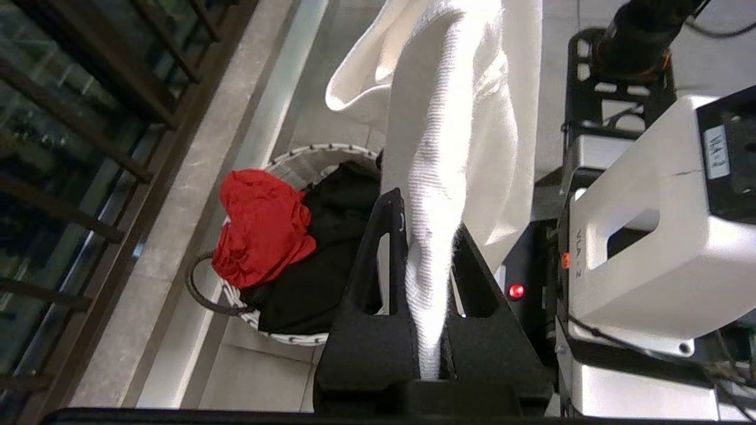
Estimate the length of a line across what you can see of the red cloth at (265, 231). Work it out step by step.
Actual span ≈ 18.0 cm
Opposite edges: (260, 282), (272, 176)
Span in the image = √((272 - 260)² + (282 - 176)²) = 107 px
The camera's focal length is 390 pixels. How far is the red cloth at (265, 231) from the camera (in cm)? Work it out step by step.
Depth = focal length · actual span / span in the image = 390 · 18.0 / 107 = 65.6 cm
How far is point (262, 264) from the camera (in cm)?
61.7
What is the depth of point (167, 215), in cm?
74.4
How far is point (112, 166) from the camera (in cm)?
70.0
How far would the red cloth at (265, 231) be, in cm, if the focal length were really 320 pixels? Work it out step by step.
Depth = focal length · actual span / span in the image = 320 · 18.0 / 107 = 53.8 cm
